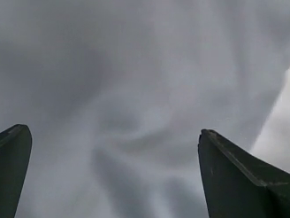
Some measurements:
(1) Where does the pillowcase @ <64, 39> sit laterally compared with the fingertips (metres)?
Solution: Left 0.042m
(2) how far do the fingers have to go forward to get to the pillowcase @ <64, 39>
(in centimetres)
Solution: 11.8cm
